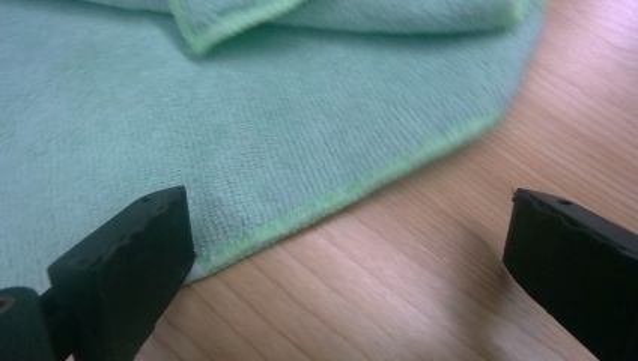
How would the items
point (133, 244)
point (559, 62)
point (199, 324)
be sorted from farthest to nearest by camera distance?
1. point (559, 62)
2. point (199, 324)
3. point (133, 244)

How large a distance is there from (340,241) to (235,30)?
77 mm

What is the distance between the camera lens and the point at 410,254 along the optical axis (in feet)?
0.326

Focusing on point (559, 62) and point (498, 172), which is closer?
point (498, 172)

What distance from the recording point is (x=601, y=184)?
4.43 inches

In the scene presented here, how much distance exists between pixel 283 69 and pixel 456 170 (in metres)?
0.068

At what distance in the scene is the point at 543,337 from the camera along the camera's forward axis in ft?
0.297

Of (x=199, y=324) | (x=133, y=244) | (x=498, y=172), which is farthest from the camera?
(x=498, y=172)

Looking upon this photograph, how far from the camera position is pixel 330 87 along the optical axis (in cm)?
10.6

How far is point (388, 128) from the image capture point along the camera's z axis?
0.100 metres

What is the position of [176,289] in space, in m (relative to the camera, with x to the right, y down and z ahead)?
(-0.034, 0.026, 0.078)

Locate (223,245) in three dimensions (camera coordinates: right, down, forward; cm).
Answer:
(-2.5, 1.7, 8.7)

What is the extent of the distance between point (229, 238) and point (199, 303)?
0.022m

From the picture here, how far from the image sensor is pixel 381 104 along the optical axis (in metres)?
0.104

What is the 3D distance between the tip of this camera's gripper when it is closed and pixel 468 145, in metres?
0.048

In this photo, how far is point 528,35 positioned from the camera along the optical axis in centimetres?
12.6

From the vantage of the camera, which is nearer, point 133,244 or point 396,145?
point 133,244

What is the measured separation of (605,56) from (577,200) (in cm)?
7.6

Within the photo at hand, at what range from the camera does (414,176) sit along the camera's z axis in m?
0.105

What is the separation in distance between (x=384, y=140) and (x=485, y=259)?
48 mm

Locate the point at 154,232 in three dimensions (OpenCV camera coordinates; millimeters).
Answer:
(-34, 11, 68)

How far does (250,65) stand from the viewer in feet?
0.366

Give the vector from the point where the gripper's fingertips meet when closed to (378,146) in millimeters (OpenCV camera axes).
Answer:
(9, -17, -15)

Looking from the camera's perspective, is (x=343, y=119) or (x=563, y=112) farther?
(x=563, y=112)

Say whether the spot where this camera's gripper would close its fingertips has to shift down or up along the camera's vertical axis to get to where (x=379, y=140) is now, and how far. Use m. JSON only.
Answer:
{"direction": "up", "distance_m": 0.018}

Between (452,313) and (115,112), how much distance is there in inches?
4.72

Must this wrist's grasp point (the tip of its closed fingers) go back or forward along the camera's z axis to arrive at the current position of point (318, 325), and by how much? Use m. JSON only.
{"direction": "back", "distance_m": 0.023}
